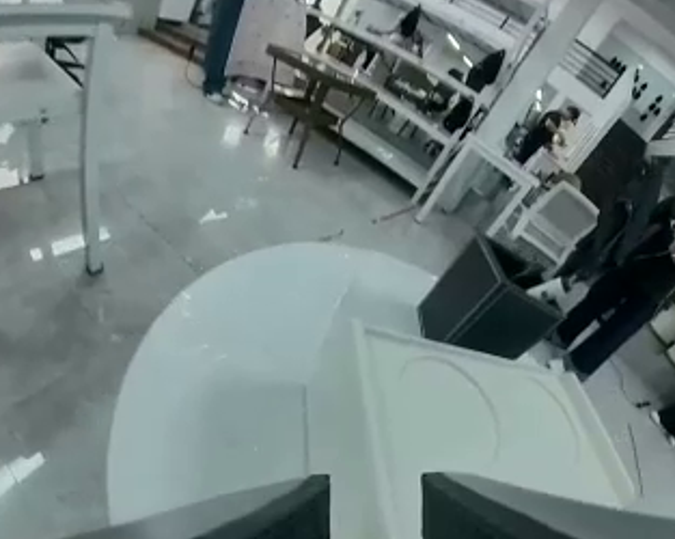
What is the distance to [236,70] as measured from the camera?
297.8cm

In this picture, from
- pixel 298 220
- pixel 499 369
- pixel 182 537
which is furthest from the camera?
pixel 298 220

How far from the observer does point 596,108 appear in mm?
3717

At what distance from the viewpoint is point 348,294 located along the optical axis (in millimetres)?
351

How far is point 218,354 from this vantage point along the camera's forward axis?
23.7 centimetres

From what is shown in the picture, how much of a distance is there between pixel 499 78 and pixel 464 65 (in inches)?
14.66

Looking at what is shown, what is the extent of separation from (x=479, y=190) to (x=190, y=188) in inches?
109.98

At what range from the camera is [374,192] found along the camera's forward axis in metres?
2.586

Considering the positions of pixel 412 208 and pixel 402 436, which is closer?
pixel 402 436

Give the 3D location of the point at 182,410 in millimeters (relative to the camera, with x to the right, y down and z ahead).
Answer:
(-104, 89, 193)

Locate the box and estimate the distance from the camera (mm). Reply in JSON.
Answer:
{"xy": [484, 415], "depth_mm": 188}

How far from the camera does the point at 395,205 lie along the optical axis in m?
2.585

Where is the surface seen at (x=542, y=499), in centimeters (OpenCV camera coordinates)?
(5.0, 5.6, 5.9)

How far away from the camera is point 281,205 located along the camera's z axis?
1899mm

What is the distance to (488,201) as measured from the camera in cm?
323.0

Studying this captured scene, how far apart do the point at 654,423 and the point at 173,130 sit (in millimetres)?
4598

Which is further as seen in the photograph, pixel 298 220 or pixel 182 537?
pixel 298 220

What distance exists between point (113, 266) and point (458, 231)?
8.439ft
